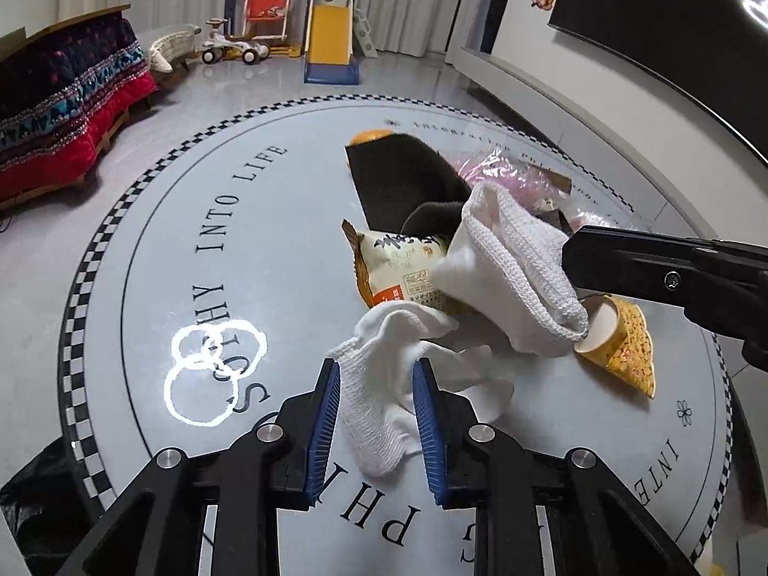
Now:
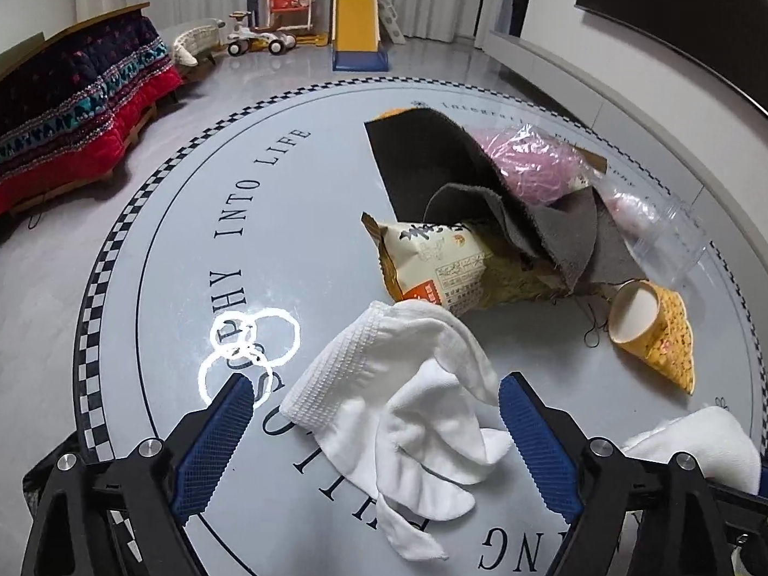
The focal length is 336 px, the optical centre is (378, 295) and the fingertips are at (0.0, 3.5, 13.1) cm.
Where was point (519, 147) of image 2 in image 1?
[489, 171]
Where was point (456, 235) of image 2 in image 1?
[425, 247]
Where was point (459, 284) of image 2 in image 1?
[423, 290]
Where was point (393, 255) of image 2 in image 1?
[367, 261]
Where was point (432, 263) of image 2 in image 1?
[401, 270]
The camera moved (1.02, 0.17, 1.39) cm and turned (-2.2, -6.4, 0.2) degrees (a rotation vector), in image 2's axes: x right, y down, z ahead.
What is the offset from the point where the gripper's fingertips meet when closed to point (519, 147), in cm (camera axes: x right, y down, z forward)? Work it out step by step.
In image 1: (489, 171)
Lens distortion: too large to triangulate
Estimated depth ≈ 23.4 cm
Right of the camera ≈ 11.4 cm
Down from the camera ≈ -11.9 cm
From the fingertips = (right, down, depth) - fingertips = (11.4, -11.9, 23.4) - (0.0, 3.5, 13.1) = (11.4, -15.4, 10.3) cm
Would the fingertips close on that exact spot? no
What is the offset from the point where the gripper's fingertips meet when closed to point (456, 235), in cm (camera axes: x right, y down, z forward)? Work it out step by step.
In image 1: (425, 247)
Lens distortion: small
Corrected for the turn = (425, 247) rotated by (2.2, 6.4, -0.2) degrees = (464, 232)
Disparity in x = 464 - 456 = 8 px, too small to triangulate
Estimated depth ≈ 18.1 cm
Right of the camera = (x - centre x) * depth / focal length = (456 - 378) * 18.1 / 336 = 4.2 cm
Down from the camera = (y - centre y) * depth / focal length = (235 - 295) * 18.1 / 336 = -3.2 cm
From the fingertips = (right, down, depth) - fingertips = (4.2, -3.2, 18.1) - (0.0, 3.5, 13.1) = (4.2, -6.7, 5.0) cm
Would the fingertips close on that exact spot? no
